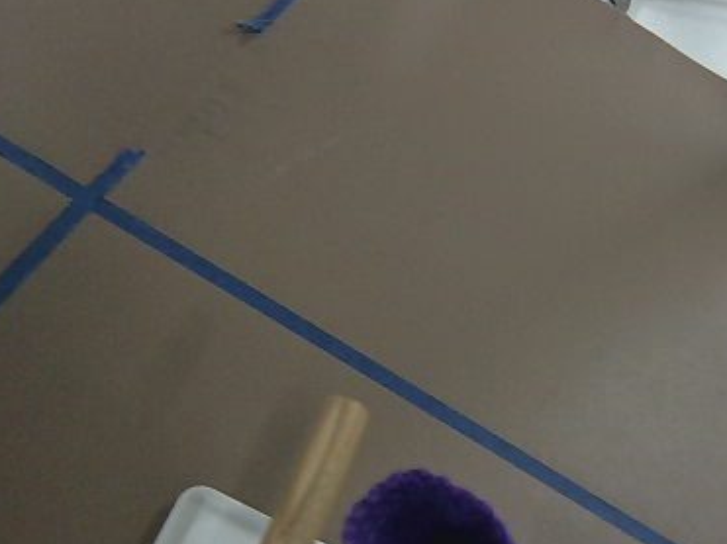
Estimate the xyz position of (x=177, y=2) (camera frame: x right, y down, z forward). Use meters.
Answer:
(-0.110, -0.161, 0.555)

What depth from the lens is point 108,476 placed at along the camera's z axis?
40.3 cm

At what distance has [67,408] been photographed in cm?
41.3

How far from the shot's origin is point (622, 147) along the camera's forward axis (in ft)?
2.027

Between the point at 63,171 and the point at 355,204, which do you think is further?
the point at 355,204

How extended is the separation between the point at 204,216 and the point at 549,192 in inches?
8.67

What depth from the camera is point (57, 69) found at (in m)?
0.502

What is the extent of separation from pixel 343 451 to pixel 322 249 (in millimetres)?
213

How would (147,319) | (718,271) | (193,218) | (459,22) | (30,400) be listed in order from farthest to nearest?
(459,22) > (718,271) > (193,218) > (147,319) > (30,400)

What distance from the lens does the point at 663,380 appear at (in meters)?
0.525

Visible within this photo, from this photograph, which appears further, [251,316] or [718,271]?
[718,271]

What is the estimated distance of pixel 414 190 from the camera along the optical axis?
0.538m

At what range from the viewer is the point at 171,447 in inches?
16.43

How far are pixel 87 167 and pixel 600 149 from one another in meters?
0.331

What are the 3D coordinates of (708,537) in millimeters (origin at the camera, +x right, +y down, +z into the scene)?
(185, 143, 479)

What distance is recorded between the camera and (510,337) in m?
0.506

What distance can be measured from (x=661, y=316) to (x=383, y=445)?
20.9cm

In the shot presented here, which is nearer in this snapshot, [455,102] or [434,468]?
[434,468]

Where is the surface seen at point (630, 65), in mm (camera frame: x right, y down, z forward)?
(201, -157, 670)

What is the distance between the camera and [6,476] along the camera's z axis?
1.283 feet

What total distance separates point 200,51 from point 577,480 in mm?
322

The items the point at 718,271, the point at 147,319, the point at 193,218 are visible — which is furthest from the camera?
the point at 718,271

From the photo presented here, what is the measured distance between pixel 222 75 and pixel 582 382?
272mm
